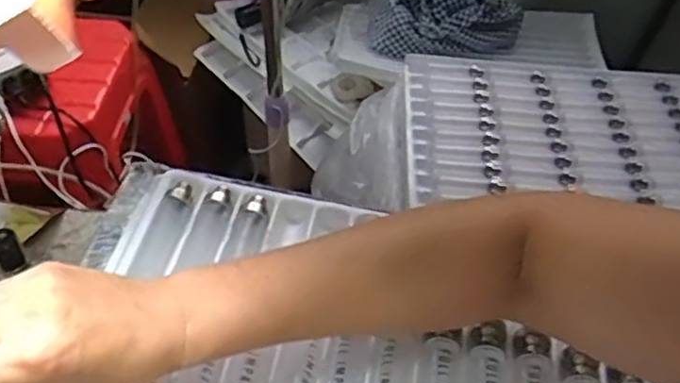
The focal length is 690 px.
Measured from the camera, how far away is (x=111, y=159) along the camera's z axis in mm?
984

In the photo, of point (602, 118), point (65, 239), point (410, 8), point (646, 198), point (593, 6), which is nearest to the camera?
point (65, 239)

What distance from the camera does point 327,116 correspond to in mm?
1134

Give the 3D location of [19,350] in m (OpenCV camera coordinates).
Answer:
(-0.133, 0.066, 0.283)

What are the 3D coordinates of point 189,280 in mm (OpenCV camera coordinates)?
(-75, 45, 344)

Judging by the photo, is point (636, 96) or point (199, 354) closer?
point (199, 354)

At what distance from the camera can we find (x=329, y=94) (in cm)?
113.6

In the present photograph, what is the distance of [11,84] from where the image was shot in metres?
0.919

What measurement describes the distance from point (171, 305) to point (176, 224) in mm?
143

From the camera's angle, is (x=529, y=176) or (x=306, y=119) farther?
(x=306, y=119)

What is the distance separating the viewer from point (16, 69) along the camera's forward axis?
0.922 metres

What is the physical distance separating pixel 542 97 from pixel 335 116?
0.337m

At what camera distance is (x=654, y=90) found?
3.082 feet

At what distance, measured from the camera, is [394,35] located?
1161 mm

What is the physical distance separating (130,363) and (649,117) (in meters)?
0.791

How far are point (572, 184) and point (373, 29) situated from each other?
0.488 meters

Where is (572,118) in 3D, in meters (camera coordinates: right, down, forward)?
(0.296, -0.093, 0.903)

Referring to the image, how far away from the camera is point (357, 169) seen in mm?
864

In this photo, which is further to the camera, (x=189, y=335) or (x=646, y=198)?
(x=646, y=198)

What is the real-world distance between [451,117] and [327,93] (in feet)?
1.004

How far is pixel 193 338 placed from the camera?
0.330 m

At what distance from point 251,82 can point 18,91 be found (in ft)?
1.292

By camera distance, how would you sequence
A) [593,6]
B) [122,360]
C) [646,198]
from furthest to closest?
[593,6] → [646,198] → [122,360]
